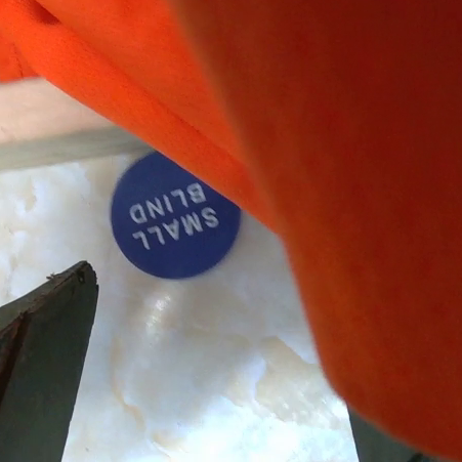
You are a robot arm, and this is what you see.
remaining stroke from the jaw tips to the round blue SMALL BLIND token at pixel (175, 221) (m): 0.02
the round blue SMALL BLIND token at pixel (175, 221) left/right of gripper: left
